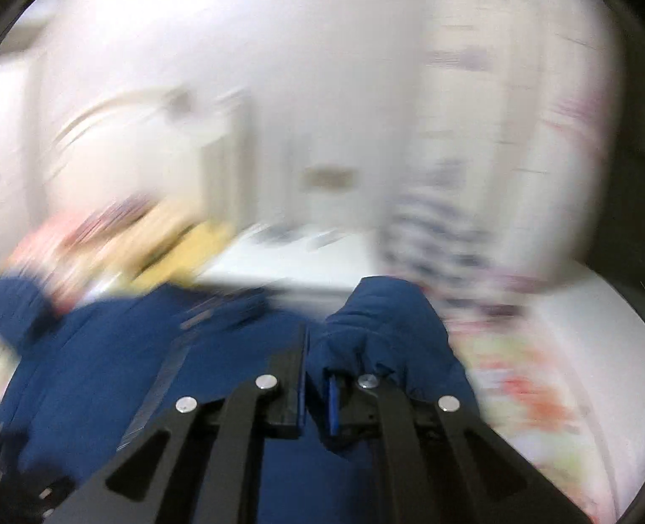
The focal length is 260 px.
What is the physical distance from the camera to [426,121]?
2.088ft

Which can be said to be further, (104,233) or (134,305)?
(104,233)

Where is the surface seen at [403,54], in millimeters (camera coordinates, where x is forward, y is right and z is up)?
(719, 309, 785)

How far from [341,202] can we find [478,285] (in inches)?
27.93

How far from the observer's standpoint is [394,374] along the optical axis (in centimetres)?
9.0

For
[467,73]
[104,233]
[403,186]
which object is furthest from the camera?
[403,186]

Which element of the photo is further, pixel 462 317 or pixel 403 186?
pixel 403 186

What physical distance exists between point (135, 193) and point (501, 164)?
4.531ft

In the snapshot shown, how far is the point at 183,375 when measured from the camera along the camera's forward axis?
22.8 centimetres

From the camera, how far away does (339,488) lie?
14.4 centimetres

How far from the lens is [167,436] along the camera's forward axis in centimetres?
5.0

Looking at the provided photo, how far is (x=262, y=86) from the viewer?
0.807m

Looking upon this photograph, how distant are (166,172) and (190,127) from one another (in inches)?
8.95

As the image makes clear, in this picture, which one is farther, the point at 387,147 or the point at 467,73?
the point at 387,147

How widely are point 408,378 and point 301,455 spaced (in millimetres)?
143

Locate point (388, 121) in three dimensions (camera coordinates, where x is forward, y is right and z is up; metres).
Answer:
(0.854, 0.248, 0.524)

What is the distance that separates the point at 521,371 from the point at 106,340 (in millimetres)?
560

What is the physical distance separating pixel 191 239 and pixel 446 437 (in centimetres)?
101.4

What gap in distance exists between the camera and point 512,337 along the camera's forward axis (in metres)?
0.312

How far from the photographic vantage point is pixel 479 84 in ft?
1.540

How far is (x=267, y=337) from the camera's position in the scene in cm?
28.7

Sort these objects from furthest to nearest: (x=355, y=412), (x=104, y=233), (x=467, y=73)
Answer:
(x=104, y=233), (x=467, y=73), (x=355, y=412)

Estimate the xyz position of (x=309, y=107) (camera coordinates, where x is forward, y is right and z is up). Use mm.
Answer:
(844, -47, 574)
